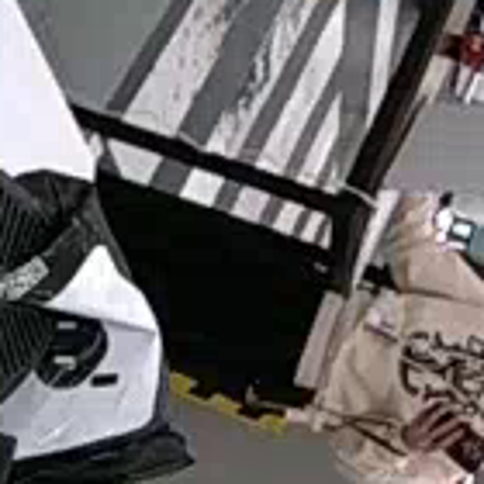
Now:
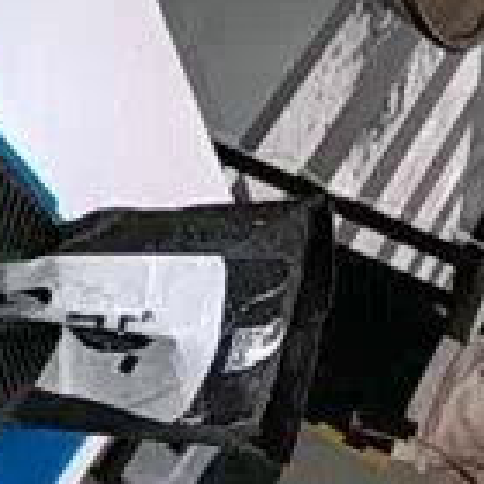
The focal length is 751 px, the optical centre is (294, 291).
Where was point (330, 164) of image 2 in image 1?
[201, 132]
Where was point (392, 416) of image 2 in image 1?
[285, 386]
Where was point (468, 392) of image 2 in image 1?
[355, 347]
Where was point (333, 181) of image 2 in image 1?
[207, 146]
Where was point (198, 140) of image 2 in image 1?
[34, 62]
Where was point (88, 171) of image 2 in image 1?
out of view
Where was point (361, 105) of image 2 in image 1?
[227, 72]
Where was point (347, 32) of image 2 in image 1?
out of view
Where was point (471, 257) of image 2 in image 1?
[347, 205]
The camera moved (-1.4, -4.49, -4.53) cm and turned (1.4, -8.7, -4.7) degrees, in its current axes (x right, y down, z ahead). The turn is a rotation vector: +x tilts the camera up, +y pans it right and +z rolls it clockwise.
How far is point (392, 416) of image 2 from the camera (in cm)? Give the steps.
In image 1: (285, 386)
Lens distortion: small
Corrected for the turn = (285, 386) rotated by (-1.4, 8.7, 4.7) degrees = (391, 409)
Shift in y = 409 - 416 = -7 px, too small to triangulate
Depth by eye ≈ 191.1 cm
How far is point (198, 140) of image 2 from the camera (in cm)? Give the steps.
In image 1: (34, 62)
Lens distortion: small
Corrected for the turn = (34, 62) rotated by (-1.4, 8.7, 4.7) degrees = (175, 75)
Shift in y = 75 - 140 = -65 px
Pixels from centre = 75 - 291 = -216 px
Depth = (focal length × move down - pixels from centre × move ahead) / shift = (751 × (-4.49) - (-216) × (-4.53)) / (-65) = (-3371.99 - 978.48) / (-65) = -4350.47 / (-65) = 66.9 cm
